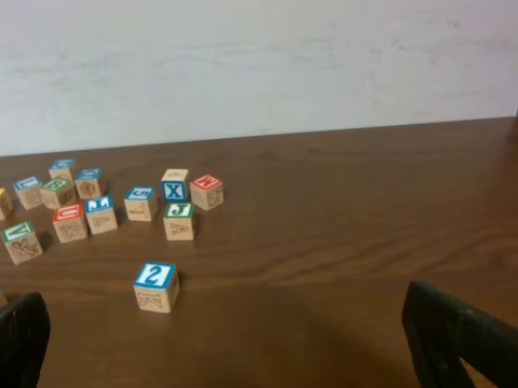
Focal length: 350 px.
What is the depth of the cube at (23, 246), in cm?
37.9
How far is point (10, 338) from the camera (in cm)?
7.7
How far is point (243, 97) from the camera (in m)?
0.590
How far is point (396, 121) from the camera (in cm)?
62.2
